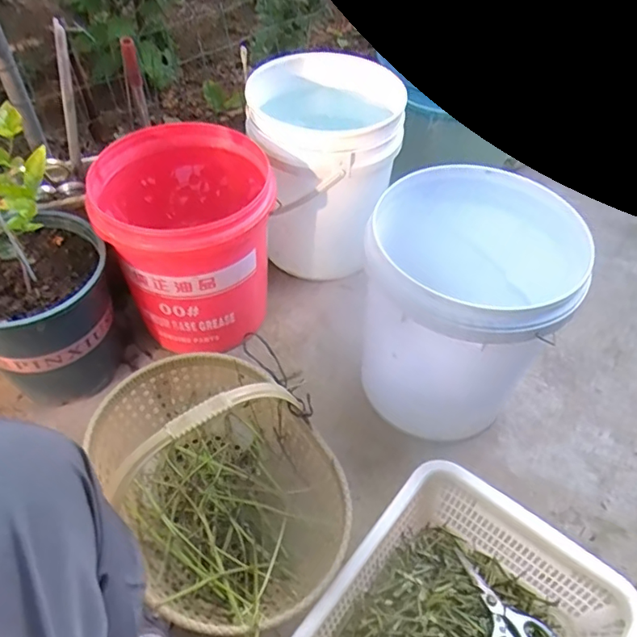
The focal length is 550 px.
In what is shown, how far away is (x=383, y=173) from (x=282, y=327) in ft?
1.19

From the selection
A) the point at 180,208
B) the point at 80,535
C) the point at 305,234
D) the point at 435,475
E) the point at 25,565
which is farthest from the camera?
the point at 180,208

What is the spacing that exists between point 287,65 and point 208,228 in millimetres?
468

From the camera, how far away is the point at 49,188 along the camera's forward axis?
0.88 m

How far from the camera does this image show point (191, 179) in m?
1.96

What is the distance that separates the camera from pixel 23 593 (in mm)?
355

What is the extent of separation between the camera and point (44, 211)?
0.93 meters

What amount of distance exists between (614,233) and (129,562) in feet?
4.22

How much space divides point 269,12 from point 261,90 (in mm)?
220

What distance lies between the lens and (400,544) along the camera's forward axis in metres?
0.80

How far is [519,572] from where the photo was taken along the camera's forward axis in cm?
78.8

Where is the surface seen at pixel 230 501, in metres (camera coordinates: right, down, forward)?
(-0.131, 0.272, 0.815)

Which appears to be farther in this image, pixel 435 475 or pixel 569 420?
pixel 569 420

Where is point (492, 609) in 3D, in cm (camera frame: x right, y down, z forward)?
(23.5, 39.5, 74.3)

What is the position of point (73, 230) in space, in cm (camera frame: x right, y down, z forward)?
(-41.4, -14.9, 92.8)

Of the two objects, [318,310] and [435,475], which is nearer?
[435,475]

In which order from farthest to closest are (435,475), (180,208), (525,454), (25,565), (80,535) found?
(180,208), (525,454), (435,475), (80,535), (25,565)

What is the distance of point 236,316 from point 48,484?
0.63 meters

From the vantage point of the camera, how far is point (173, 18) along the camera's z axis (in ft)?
5.55

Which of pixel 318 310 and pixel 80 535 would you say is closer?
pixel 80 535

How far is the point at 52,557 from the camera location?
377 mm

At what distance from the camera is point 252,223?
855 millimetres

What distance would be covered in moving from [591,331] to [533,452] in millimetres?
335
